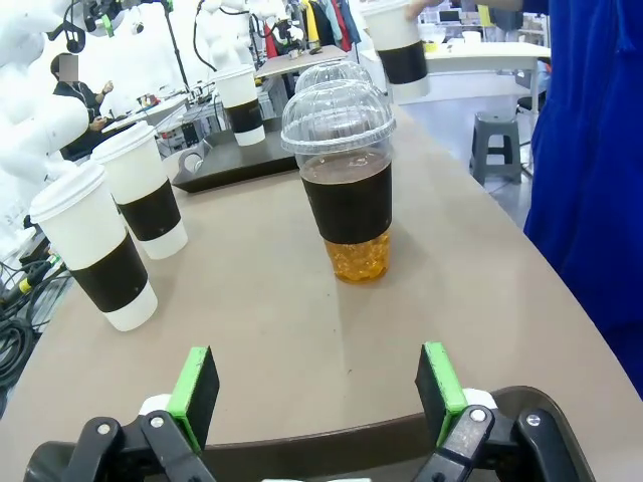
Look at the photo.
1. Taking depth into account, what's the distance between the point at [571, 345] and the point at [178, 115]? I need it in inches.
102.6 inches
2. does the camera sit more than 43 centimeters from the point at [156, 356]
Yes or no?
no
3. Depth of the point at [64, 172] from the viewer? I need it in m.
0.675 meters
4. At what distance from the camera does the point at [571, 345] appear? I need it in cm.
23.0 centimeters
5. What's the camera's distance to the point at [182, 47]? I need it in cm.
221.3 centimeters
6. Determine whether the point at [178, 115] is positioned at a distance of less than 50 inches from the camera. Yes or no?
no
